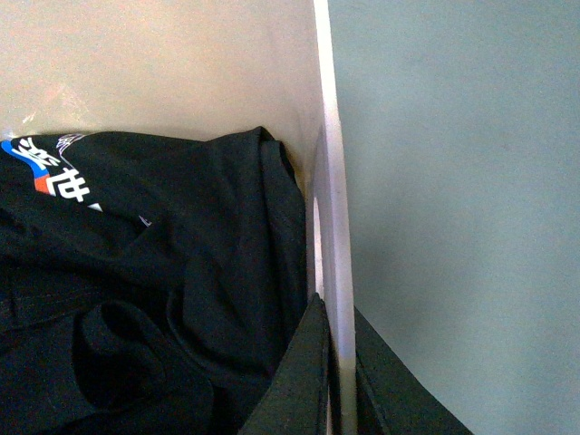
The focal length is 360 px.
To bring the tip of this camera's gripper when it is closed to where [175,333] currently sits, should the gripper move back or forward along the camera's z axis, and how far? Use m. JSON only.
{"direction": "forward", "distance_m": 0.105}

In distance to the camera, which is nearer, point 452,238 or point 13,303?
point 13,303

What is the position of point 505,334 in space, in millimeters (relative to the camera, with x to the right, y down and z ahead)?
(188, 99, 312)

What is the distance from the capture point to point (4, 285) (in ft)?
0.751

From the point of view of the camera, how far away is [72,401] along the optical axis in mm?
192

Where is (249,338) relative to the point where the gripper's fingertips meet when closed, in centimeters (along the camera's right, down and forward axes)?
(-3.0, 4.0, 9.4)

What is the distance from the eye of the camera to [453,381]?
0.307 m

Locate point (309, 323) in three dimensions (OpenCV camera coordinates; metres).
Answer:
(0.004, 0.024, 0.084)

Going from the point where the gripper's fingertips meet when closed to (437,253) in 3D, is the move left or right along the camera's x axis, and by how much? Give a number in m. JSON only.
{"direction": "right", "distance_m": 0.131}

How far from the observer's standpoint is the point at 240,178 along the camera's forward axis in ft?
0.689

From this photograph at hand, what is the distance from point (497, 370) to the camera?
0.304 meters

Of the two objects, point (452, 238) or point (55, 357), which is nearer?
point (55, 357)

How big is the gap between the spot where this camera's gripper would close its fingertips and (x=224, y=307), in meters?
0.113

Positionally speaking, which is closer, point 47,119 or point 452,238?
point 47,119

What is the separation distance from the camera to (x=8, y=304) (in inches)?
8.78

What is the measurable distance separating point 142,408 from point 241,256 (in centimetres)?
10.8

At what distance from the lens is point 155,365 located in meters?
0.211

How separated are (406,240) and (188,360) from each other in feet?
0.746

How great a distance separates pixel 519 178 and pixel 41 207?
0.408m

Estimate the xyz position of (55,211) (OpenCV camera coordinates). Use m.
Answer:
(-0.157, -0.007, 0.239)

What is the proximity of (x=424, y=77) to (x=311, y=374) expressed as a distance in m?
0.392

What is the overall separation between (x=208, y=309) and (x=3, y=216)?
166mm

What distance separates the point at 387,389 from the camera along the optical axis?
66 mm

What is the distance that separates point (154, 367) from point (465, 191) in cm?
31.1

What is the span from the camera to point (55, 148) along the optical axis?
0.799ft
